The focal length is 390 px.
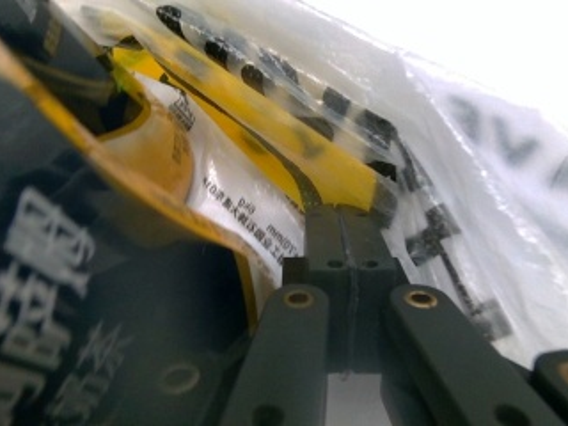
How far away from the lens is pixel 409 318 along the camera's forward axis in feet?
0.21

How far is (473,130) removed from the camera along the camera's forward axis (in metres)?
0.11

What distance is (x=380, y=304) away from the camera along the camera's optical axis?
0.08m

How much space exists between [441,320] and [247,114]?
0.301 ft

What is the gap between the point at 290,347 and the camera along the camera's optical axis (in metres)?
0.06

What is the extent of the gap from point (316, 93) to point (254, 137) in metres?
0.03

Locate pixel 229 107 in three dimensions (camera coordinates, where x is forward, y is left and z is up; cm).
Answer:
(13.3, 1.8, 3.6)

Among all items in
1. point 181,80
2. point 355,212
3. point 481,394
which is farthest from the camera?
point 181,80

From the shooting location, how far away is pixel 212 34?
14.3 cm

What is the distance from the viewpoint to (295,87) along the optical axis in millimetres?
127

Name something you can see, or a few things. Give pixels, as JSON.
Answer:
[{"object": "clear plastic bag", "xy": [474, 205]}]

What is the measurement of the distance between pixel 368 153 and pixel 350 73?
30 millimetres

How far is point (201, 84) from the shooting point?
0.14 m

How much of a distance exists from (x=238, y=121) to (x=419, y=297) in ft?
0.28

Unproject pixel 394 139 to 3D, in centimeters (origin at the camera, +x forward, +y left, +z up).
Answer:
(11.7, -3.4, 2.3)

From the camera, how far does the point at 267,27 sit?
0.428ft

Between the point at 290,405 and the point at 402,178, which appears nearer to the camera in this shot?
the point at 290,405

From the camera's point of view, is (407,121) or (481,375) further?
(407,121)
